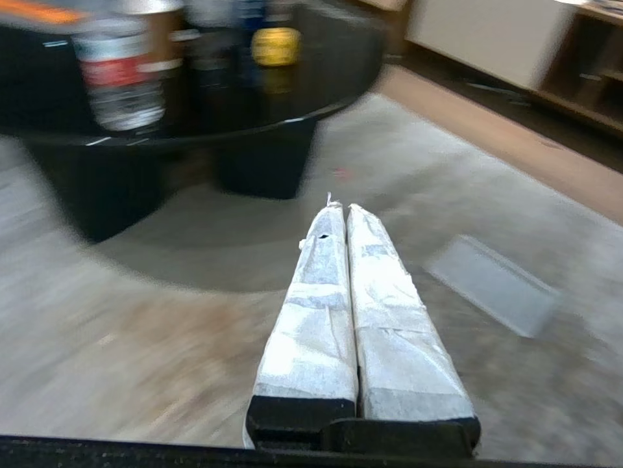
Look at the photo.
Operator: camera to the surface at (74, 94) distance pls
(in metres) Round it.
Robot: ~0.61 m
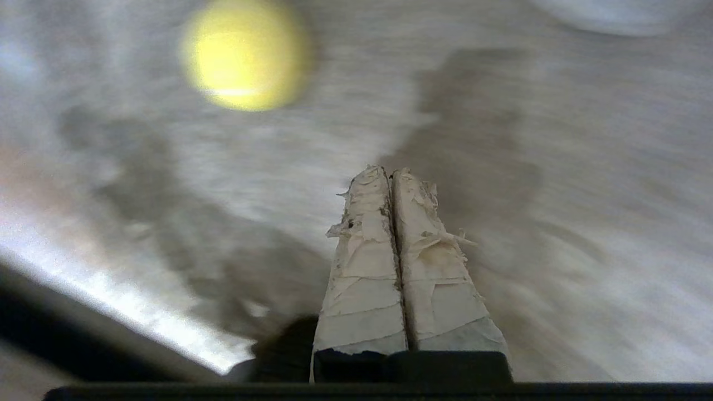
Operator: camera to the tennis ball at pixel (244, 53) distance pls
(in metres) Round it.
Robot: ~0.18 m
